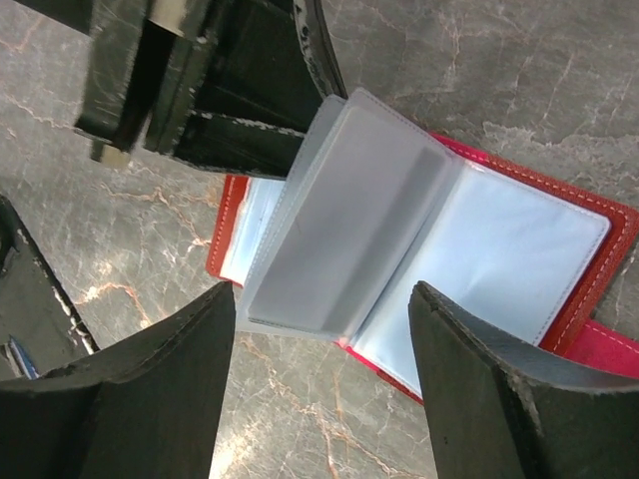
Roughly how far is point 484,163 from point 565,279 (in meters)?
0.05

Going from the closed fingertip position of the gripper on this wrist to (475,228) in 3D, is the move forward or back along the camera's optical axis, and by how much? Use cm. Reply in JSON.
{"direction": "forward", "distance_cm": 2.2}

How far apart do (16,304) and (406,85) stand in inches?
13.22

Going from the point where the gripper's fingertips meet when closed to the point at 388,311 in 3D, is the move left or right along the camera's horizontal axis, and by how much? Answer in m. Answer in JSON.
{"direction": "right", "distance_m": 0.030}

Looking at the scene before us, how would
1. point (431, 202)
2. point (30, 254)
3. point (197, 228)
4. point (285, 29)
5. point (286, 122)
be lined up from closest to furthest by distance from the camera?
point (285, 29)
point (286, 122)
point (431, 202)
point (197, 228)
point (30, 254)

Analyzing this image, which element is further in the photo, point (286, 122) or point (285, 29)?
point (286, 122)

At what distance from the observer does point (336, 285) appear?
17.3 cm

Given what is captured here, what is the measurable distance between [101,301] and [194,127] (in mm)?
194

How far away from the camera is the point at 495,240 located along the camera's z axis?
16.6 centimetres

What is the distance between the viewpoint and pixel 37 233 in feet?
1.10

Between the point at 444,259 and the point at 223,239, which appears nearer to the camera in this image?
the point at 444,259

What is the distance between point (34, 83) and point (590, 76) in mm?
395

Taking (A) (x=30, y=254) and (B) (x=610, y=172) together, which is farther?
(A) (x=30, y=254)

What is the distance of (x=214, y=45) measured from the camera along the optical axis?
0.383ft

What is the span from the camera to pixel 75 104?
1.066ft

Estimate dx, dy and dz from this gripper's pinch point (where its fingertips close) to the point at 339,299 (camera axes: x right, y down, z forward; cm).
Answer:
(0.8, 0.8, 2.8)

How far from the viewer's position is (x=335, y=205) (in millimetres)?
154

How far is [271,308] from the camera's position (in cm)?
16.1

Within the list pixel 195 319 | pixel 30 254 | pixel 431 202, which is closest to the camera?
pixel 195 319

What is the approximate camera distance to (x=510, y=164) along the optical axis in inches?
6.58

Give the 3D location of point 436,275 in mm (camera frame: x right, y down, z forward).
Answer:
(49, 15, 178)

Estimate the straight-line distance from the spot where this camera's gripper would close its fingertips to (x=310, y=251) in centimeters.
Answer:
1.6

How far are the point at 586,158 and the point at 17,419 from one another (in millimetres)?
180

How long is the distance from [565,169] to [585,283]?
0.143 feet

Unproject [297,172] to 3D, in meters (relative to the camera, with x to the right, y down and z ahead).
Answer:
(-0.008, -0.024, 0.152)

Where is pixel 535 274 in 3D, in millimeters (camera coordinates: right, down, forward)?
(81, 13, 160)

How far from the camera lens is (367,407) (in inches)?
7.61
